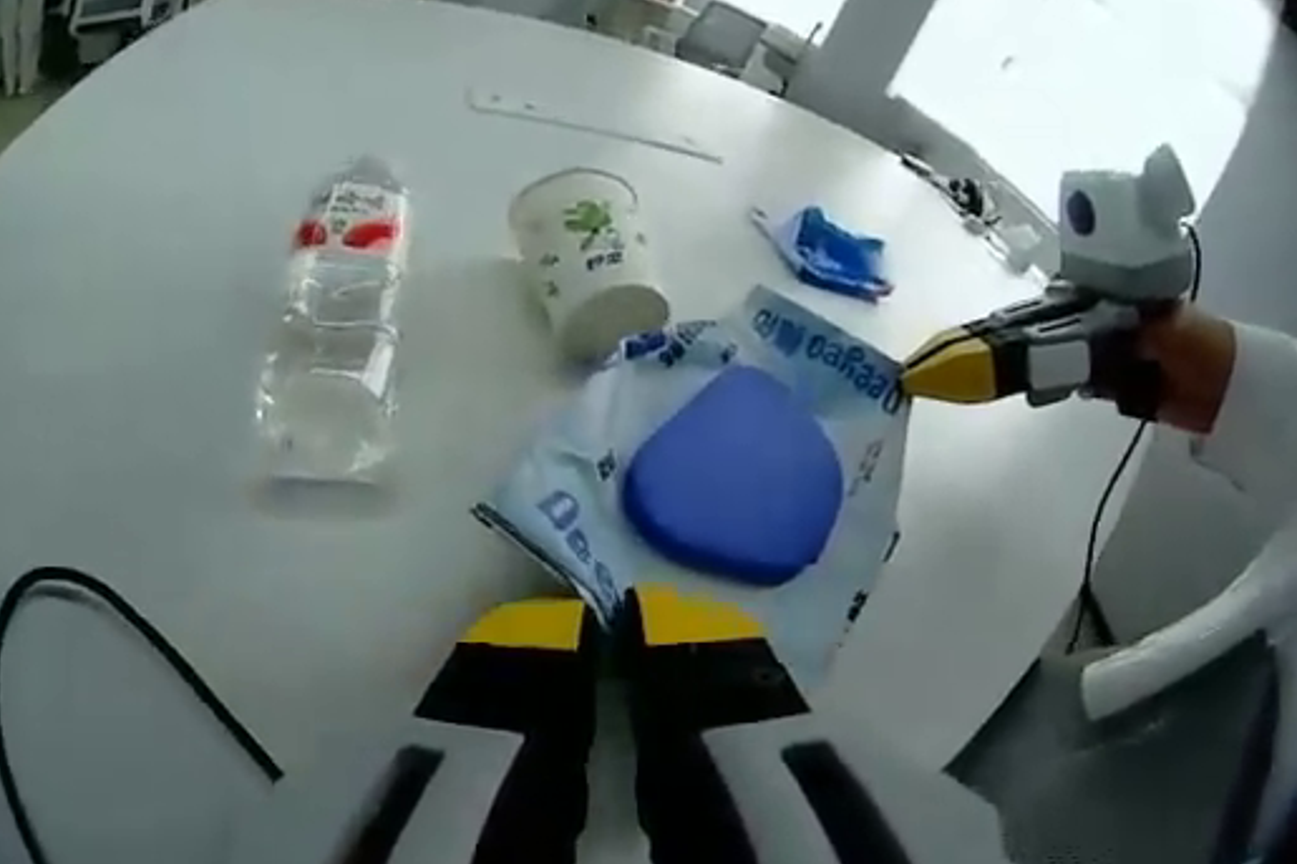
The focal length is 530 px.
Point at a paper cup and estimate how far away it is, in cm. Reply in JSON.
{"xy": [593, 263], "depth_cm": 23.5}
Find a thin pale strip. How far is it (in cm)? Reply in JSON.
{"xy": [600, 124], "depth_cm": 52.3}
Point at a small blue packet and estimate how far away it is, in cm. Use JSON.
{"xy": [827, 245], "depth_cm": 46.2}
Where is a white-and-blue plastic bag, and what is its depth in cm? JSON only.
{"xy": [577, 462], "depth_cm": 14.4}
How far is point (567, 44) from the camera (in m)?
0.796
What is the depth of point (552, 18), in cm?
140.6
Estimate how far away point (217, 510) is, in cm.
14.2
